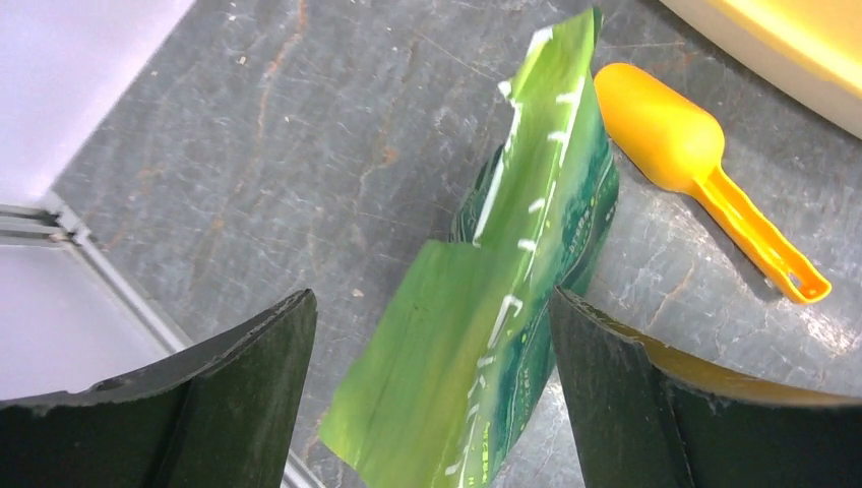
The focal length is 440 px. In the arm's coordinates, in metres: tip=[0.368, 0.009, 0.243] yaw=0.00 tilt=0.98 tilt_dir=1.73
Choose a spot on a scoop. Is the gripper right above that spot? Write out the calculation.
Scoop: pixel (691, 173)
Spot straight below the gripper: (458, 295)
Offset right in the picture ~ 0.149 m
Offset up in the picture ~ 0.086 m
Picture right, in the arm's axes = (cos(yaw), sin(yaw)) = (cos(0.00), sin(0.00)) = (1.000, 0.000)
Picture up, in the arm's axes = (-sin(yaw), cos(yaw)) = (0.000, 1.000)
Move = offset right * picture right + offset up * picture up = 0.149 * (1.000, 0.000) + 0.086 * (0.000, 1.000) = (0.149, 0.086) m
Goal = tip + move = (0.368, 0.009) + (0.149, 0.086) = (0.517, 0.095) m
Distance to move = sqrt(0.149**2 + 0.086**2) = 0.172 m
Lined up (within 0.02 m)? 0.172 >= 0.02, so no
